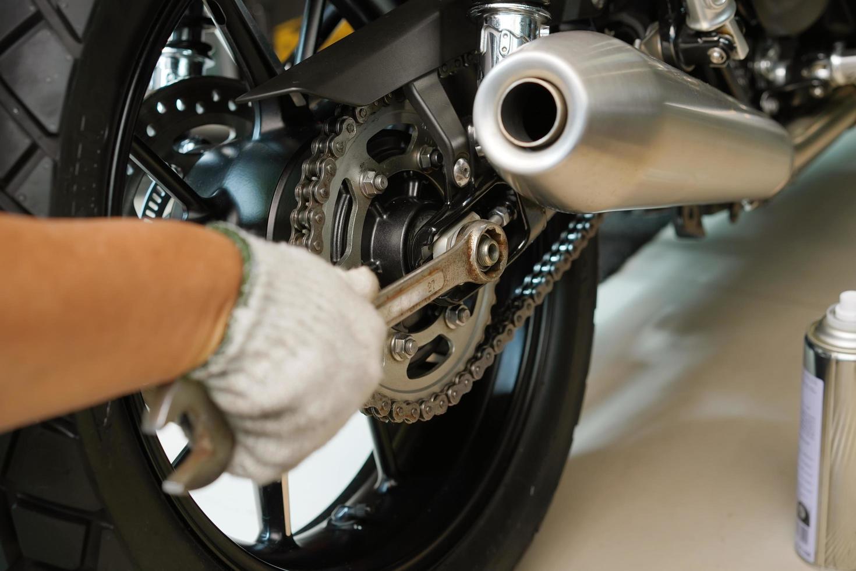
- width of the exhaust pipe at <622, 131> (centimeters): 12
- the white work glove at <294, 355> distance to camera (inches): 29
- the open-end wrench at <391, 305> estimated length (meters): 0.29
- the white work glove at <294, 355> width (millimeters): 94
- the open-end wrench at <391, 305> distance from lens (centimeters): 87
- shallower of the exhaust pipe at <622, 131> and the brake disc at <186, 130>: exhaust pipe
